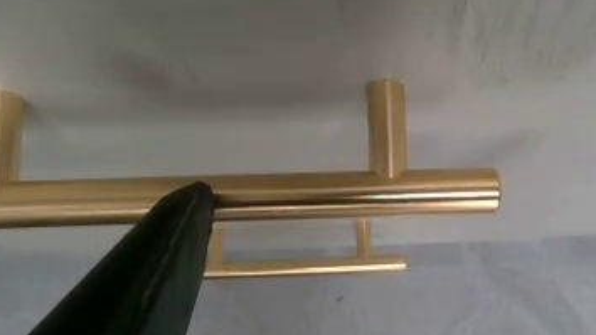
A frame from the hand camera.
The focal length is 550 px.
Measured in 3D, the distance from the spot at (394, 295) to the spot at (287, 327) is 4.5 in.
Judging by eye, the spot at (571, 320) is 21.1 in from the camera.
In camera coordinates, the spot at (394, 295) has a depth of 21.9 in.
